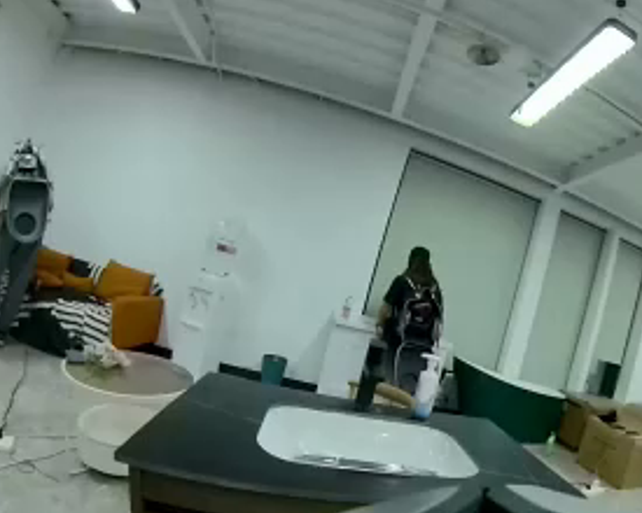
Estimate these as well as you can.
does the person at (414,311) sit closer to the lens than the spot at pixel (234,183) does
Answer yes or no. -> Yes.
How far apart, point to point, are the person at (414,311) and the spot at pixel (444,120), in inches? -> Approximately 79.8in.
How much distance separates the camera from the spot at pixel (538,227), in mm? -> Approximately 3451mm.
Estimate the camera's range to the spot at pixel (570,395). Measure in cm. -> Approximately 275.7cm.
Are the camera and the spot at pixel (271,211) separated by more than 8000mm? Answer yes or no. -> No.
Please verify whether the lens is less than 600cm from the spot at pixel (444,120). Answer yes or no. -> Yes.
